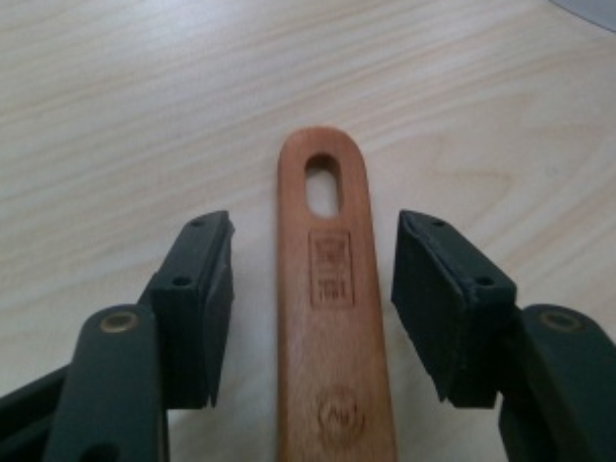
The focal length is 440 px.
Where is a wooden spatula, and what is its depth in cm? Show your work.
Position in the image: (331, 319)
Edge pixels: (278, 293), (377, 293)
Size in pixels = 377 - 278 = 99 px
Real size ≈ 2.4 cm
Depth = focal length × real size / size in pixels = 440 × 2.4 / 99 = 10.7 cm
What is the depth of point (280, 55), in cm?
14.8
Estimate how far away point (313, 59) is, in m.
0.148
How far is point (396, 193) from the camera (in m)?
0.127
